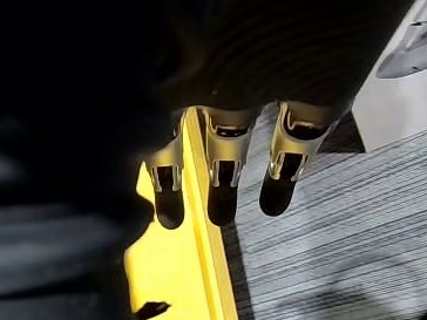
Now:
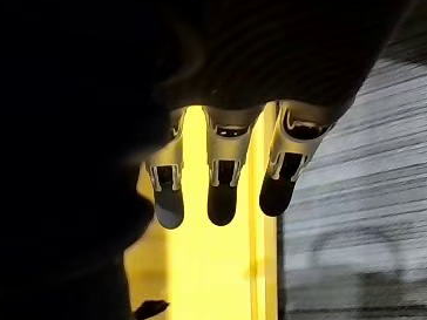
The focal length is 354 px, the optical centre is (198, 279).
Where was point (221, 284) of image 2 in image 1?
out of view
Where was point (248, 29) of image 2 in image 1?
on the gripper
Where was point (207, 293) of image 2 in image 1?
out of view
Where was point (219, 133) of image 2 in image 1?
on the gripper
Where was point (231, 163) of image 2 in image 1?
on the gripper
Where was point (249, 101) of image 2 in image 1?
on the gripper
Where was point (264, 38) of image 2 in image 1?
on the gripper
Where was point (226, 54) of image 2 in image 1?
on the gripper
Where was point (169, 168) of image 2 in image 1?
on the gripper
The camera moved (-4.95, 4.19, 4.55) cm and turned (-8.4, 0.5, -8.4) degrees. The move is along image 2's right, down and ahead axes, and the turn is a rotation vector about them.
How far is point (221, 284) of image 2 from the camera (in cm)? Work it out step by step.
Same point in image 1: out of view, so can't triangulate
Depth ≈ 43.1 cm
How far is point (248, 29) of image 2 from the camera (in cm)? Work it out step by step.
Same point in image 1: it moves with the camera, so can't triangulate
Depth ≈ 5.7 cm
